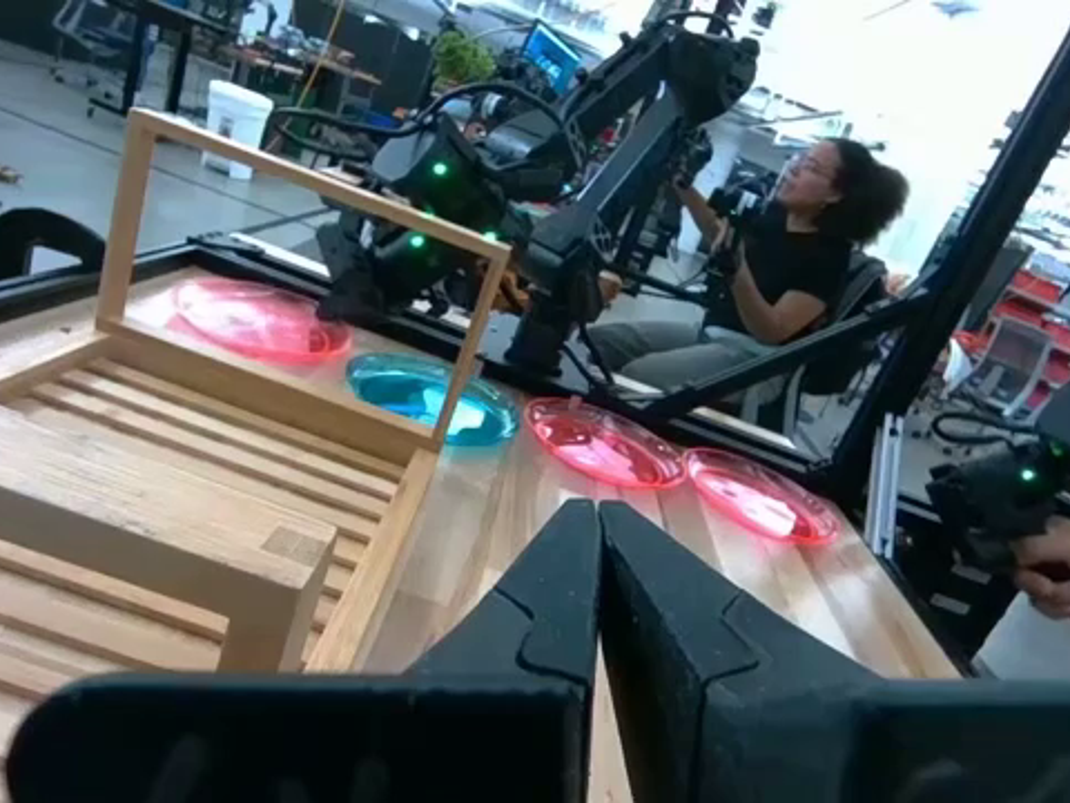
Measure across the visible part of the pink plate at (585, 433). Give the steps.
Physical span ≈ 15.5 cm
Opposite edges: (526, 407), (676, 482)
Span in pixels = √((676 - 526)² + (482 - 407)²) = 168 px
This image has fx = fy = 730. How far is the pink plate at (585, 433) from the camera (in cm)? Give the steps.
Depth = focal length · physical span / span in pixels = 730 · 15.5 / 168 = 67.4 cm
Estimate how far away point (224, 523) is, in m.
0.195
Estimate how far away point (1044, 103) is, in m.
0.659
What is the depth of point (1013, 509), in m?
0.590
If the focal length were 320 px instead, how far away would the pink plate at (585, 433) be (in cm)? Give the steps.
Depth = focal length · physical span / span in pixels = 320 · 15.5 / 168 = 29.5 cm
